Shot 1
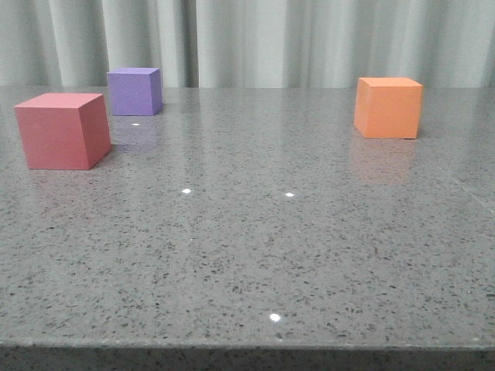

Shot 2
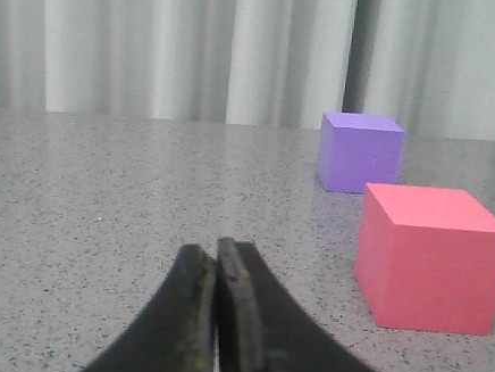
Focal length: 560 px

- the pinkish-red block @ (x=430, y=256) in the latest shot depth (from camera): 0.29 metres
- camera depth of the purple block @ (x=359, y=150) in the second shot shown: 0.48 metres
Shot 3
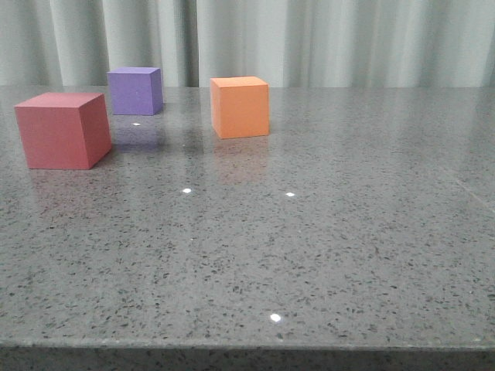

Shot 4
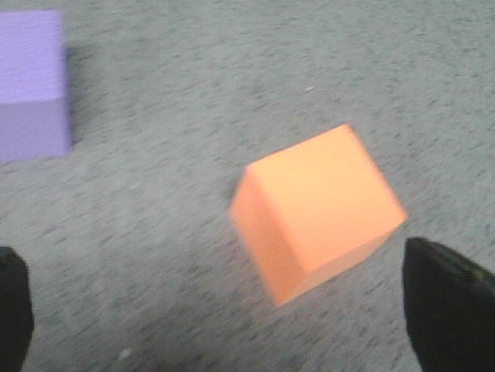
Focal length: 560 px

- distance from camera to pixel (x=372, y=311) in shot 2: 0.32 metres
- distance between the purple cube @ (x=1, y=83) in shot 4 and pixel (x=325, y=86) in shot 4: 0.21 metres
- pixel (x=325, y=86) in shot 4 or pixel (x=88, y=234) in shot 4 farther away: pixel (x=325, y=86) in shot 4
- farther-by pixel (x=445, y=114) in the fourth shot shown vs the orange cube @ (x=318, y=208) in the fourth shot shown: 0.11 metres
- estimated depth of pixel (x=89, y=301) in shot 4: 0.29 metres
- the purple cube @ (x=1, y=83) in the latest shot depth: 0.27 metres
